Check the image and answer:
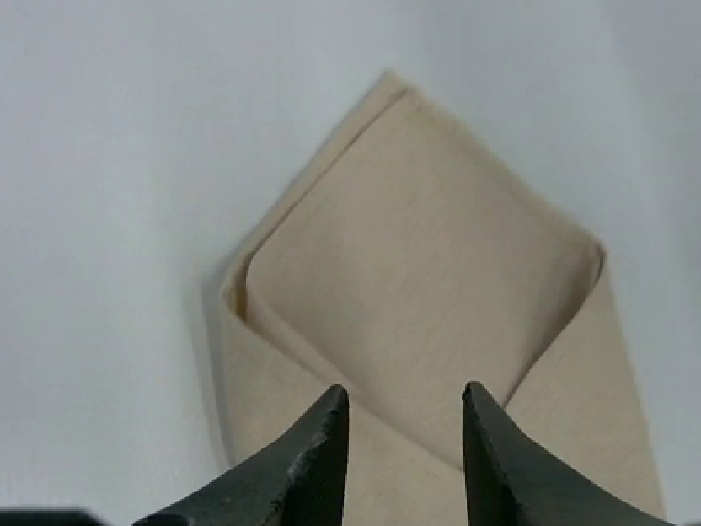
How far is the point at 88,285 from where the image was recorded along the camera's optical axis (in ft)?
1.029

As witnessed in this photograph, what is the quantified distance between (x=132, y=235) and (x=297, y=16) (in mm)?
165

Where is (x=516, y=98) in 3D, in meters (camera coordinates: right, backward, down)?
(0.109, -0.434, -0.107)

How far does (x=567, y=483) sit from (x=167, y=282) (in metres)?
0.267

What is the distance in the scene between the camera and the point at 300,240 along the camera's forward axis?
35.4 centimetres

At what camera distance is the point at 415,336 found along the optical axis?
0.359 meters

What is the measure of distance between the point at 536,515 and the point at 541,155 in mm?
382

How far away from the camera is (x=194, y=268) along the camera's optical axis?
33.2cm

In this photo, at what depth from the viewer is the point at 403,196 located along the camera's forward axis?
1.258ft

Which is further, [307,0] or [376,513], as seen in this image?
[307,0]

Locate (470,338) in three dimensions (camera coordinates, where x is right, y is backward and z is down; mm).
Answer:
(69, -371, 43)

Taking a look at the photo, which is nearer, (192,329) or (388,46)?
(192,329)

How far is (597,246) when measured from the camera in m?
0.419

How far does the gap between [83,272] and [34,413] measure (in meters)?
0.066

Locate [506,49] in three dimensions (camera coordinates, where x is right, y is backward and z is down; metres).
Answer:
(0.104, -0.444, -0.142)

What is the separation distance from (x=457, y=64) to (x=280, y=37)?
0.373 ft

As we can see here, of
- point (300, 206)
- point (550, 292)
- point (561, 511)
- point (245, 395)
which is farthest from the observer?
point (550, 292)

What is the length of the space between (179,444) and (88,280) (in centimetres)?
8.6

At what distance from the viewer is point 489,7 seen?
45.0 cm

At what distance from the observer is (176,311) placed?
0.323 meters

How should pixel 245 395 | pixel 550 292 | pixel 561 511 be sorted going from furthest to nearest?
pixel 550 292
pixel 245 395
pixel 561 511

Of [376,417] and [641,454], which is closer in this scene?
[376,417]

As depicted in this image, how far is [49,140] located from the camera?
329 millimetres
